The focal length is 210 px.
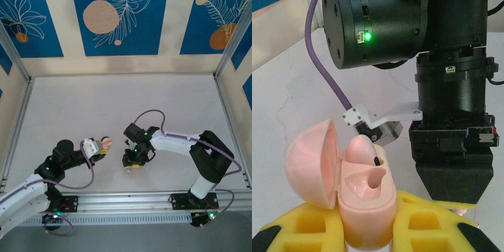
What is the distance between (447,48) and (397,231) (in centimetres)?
14.0

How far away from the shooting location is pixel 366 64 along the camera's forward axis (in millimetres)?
145

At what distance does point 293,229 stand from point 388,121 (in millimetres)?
154

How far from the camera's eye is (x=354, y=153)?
8.4cm

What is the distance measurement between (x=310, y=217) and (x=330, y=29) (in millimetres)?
129

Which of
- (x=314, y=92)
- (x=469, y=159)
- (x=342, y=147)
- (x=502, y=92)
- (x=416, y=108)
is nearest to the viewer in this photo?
(x=469, y=159)

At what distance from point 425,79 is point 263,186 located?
0.276 metres

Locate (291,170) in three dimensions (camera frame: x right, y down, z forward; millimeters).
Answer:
(-27, 14, 63)

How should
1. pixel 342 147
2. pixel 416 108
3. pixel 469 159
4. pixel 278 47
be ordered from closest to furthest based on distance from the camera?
pixel 469 159 < pixel 416 108 < pixel 342 147 < pixel 278 47

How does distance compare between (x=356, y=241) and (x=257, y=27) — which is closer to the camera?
(x=356, y=241)

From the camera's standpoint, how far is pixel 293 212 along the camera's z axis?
0.065m

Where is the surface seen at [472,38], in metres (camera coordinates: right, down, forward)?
(0.069, -0.064, 0.153)

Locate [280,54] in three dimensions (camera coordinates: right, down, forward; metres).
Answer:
(-0.317, -0.232, 0.651)

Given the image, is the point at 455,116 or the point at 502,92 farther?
the point at 502,92

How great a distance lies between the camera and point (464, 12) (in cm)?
14.7

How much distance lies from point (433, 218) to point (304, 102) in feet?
1.385

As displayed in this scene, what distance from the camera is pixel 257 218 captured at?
26.3 centimetres

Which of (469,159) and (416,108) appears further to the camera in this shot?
(416,108)

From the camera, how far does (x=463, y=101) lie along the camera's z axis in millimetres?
166

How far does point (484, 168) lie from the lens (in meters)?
0.166

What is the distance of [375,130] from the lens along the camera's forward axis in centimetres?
20.2

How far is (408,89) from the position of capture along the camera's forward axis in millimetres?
429

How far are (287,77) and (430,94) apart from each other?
469 mm
